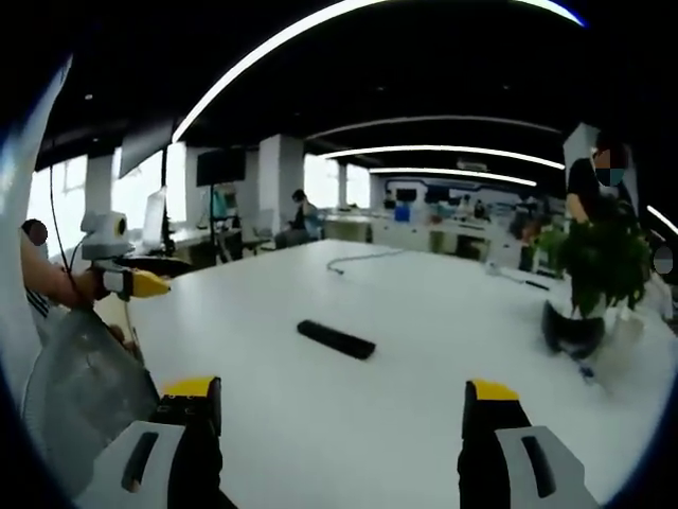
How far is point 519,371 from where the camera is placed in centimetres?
25.4

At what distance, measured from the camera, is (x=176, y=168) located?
2.95 meters

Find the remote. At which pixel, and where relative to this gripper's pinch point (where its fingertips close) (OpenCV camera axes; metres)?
(335, 337), offset (-0.019, 0.056, 0.243)

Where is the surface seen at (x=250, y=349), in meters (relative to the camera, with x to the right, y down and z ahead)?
(-0.151, 0.130, 0.343)

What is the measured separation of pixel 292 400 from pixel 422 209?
3.45 metres

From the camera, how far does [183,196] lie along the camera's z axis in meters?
3.25

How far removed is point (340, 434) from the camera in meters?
0.20

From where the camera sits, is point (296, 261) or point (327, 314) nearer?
point (327, 314)

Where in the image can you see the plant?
(594,265)

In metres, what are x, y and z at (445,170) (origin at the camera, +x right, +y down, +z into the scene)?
(2.792, -2.709, 5.005)

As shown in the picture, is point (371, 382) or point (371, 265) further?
point (371, 265)

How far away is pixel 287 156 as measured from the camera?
366.6 cm

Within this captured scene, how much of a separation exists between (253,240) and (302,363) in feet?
10.55

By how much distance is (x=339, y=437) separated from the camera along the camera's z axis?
196 mm

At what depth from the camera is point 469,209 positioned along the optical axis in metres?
4.64

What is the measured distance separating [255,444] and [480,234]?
2.93m

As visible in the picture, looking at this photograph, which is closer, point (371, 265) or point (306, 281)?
point (306, 281)

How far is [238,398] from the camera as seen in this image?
239 mm

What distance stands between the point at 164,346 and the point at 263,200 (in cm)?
407.3
